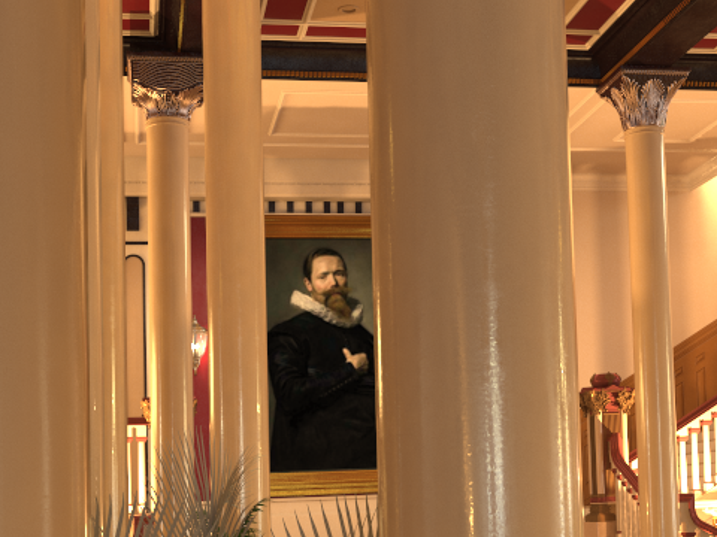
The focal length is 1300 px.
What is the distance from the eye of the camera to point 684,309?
17089mm

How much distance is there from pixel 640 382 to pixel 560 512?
968cm

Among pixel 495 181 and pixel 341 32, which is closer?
pixel 495 181

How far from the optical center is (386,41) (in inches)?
88.5

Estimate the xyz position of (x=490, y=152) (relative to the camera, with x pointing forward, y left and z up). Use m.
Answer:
(2.14, -0.21, 0.18)

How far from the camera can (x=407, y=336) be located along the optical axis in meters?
2.13

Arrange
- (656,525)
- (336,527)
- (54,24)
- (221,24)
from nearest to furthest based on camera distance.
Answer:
(54,24)
(221,24)
(656,525)
(336,527)

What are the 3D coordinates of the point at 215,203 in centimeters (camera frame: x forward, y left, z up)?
(785, 84, 37)

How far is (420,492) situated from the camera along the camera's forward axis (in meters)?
2.07

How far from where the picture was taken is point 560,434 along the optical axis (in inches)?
82.7

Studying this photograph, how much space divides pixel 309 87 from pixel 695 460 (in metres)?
5.42

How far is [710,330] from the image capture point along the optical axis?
56.0ft

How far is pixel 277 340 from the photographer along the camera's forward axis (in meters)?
15.9

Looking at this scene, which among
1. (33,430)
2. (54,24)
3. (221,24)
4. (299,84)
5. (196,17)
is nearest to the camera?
(33,430)

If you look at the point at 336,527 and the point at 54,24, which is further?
the point at 336,527

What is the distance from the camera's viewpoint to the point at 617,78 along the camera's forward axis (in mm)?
11853

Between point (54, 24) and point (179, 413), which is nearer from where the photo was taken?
point (54, 24)

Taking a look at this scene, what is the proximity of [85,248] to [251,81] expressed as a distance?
19.5 ft

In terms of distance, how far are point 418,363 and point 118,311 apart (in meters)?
4.92

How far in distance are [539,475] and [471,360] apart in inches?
8.6

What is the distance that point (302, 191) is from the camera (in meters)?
15.9

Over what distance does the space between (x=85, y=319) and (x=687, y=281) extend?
1579cm

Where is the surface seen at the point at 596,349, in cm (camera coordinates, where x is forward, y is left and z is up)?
(1679, -313, -106)
